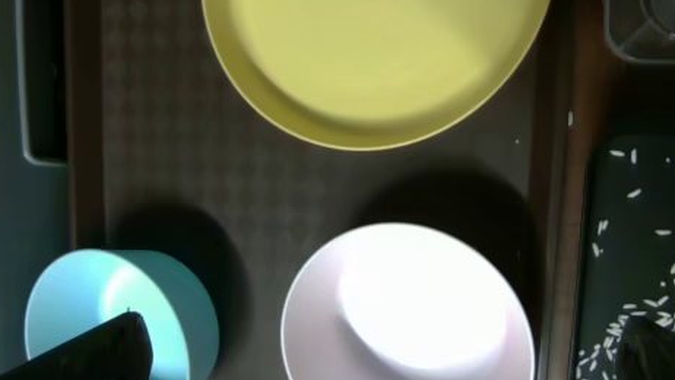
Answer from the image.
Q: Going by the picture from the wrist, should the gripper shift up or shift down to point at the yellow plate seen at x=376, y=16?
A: Up
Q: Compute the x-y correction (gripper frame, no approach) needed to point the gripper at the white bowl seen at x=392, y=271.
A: Right 8 mm and down 81 mm
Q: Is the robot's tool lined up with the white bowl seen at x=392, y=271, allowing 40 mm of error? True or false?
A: False
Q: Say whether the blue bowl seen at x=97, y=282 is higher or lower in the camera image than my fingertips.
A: Higher
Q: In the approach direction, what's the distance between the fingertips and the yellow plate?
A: 195 mm
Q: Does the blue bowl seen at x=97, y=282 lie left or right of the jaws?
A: Left
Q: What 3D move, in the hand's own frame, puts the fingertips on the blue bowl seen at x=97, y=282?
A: Left 182 mm, down 114 mm and forward 177 mm
